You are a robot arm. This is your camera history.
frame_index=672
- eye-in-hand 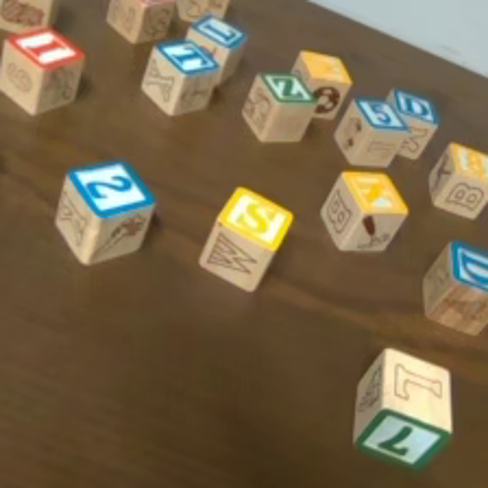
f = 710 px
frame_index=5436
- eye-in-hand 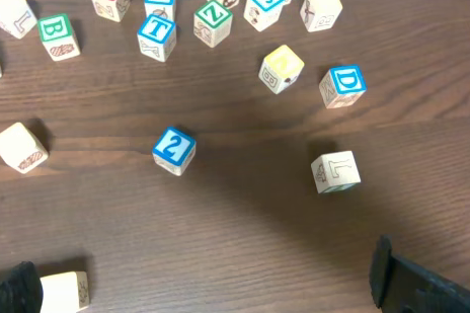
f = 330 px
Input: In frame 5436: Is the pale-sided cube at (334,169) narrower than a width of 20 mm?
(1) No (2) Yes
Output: (1) No
